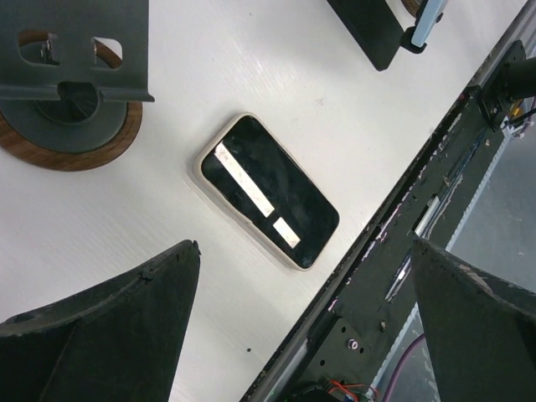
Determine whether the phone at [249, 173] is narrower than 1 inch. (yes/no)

no

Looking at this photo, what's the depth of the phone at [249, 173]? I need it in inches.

12.2 inches

